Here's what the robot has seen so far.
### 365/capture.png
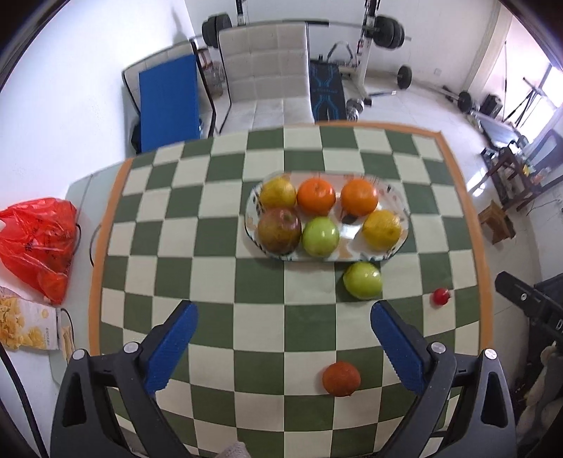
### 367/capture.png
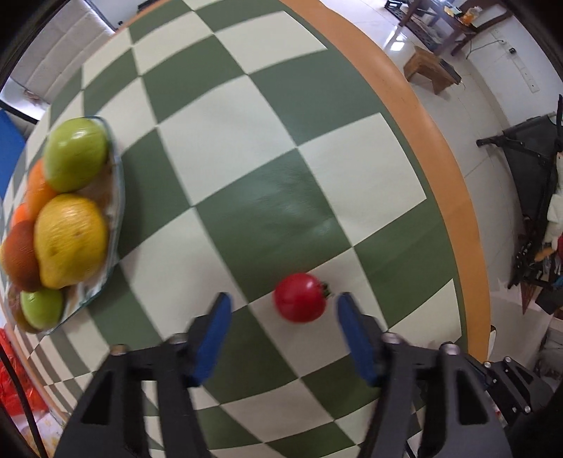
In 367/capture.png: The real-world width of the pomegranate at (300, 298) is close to 3.2 cm.
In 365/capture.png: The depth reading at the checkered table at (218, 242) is 35.8 cm.
